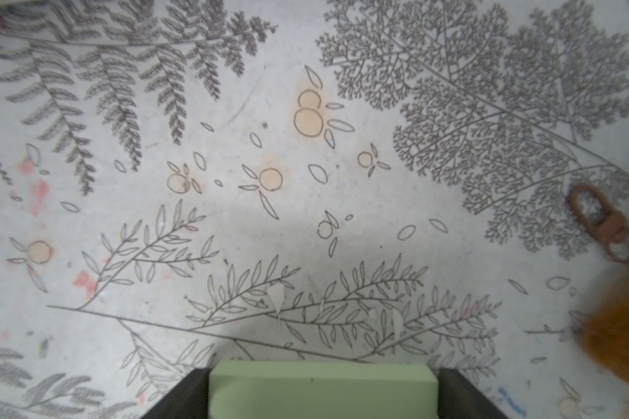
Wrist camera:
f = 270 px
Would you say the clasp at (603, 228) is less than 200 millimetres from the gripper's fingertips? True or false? True.
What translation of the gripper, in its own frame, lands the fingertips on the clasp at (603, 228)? Right 101 millimetres, up 45 millimetres, forward 26 millimetres.
